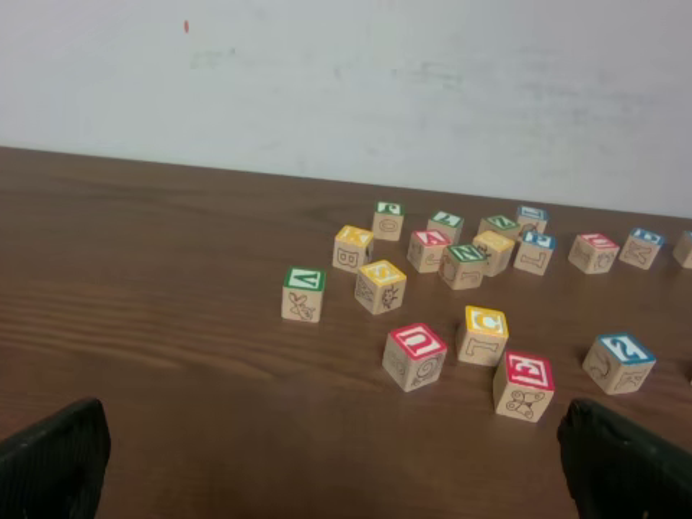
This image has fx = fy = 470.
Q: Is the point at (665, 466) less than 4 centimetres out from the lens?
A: no
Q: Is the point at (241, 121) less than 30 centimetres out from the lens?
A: no
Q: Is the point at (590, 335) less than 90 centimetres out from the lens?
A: yes
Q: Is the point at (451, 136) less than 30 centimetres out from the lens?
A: no
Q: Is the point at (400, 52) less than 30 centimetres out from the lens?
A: no
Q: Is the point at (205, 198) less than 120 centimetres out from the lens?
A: yes
